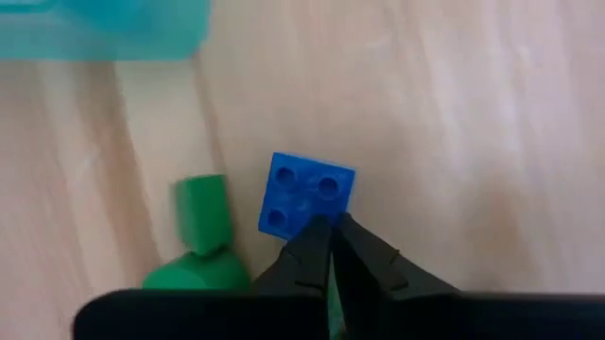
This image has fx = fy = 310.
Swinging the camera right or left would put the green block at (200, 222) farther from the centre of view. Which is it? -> Right.
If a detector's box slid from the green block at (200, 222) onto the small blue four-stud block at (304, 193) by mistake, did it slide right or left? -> Right.
